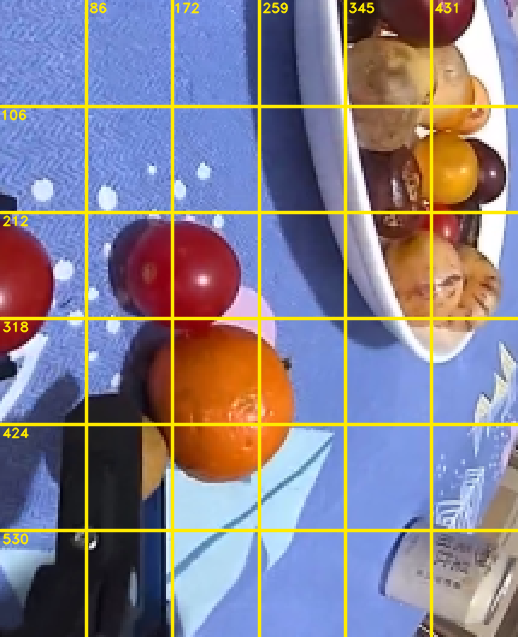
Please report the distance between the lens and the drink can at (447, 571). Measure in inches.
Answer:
13.8
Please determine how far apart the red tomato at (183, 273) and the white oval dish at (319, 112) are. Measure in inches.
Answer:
3.0
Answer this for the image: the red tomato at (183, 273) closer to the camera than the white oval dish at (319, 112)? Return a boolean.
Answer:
true
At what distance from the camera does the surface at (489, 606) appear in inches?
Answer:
13.1
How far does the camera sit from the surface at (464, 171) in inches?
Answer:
10.2
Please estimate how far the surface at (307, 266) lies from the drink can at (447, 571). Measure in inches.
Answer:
10.3
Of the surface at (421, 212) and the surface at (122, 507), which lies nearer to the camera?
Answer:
surface at (122, 507)
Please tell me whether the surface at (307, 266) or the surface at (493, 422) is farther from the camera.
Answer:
surface at (493, 422)
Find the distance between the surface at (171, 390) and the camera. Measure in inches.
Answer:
5.7
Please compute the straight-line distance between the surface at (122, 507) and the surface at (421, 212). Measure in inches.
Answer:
7.1
